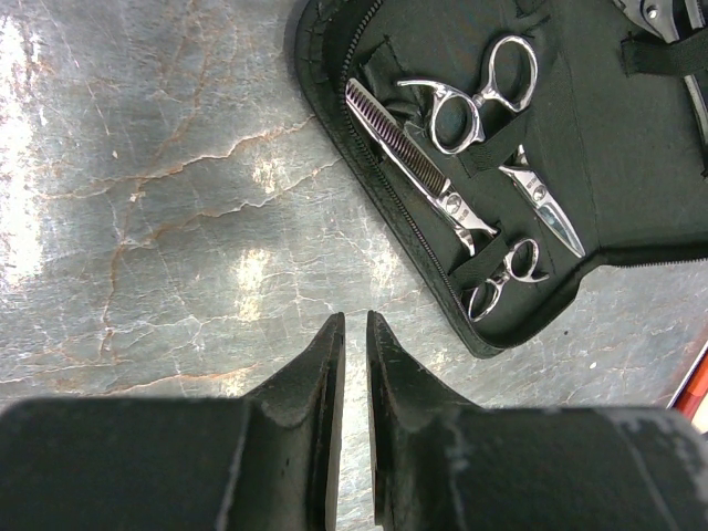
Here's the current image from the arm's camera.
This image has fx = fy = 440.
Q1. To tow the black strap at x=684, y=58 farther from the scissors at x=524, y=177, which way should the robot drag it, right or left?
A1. right

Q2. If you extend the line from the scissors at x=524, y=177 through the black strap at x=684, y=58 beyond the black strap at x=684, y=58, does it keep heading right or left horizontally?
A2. right

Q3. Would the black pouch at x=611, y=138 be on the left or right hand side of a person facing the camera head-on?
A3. left

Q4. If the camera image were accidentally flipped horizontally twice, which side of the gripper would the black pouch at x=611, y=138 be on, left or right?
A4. right

